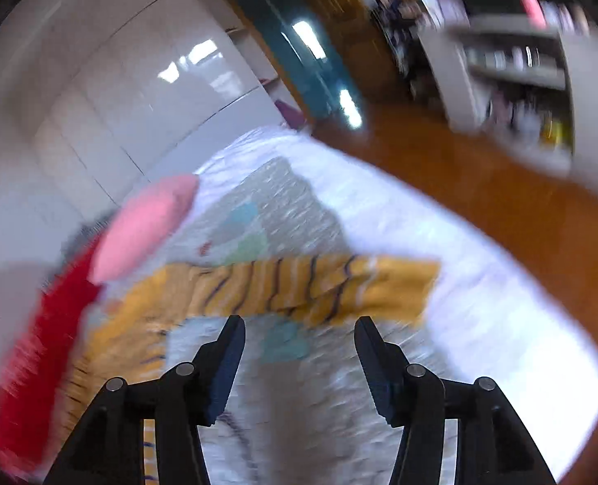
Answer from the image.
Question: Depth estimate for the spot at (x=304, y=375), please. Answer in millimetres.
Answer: 158

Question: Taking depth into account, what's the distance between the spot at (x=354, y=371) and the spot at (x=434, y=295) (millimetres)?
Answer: 74

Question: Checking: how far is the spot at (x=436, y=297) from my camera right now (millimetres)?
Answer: 150

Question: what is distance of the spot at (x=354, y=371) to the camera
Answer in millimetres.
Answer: 144

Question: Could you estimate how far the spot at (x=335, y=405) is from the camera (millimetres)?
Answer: 132

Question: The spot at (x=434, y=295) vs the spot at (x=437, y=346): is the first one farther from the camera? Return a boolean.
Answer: True

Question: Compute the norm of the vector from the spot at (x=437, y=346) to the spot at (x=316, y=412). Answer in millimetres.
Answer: 87

